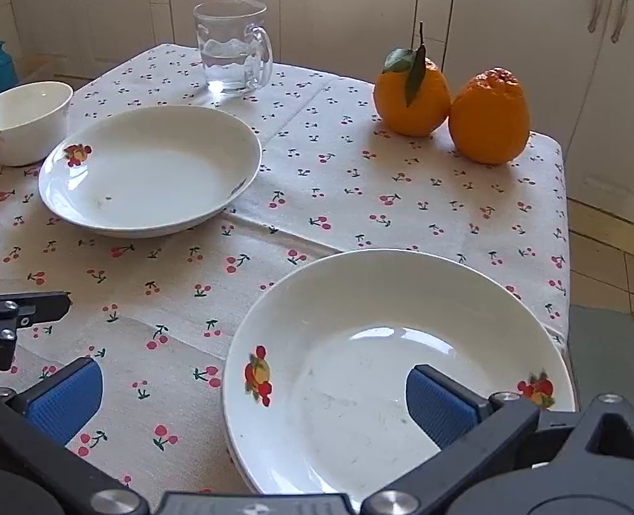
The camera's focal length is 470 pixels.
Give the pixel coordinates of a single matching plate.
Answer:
column 151, row 170
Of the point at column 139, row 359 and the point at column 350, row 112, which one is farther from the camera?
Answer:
point at column 350, row 112
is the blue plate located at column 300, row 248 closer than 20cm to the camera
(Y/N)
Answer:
not in frame
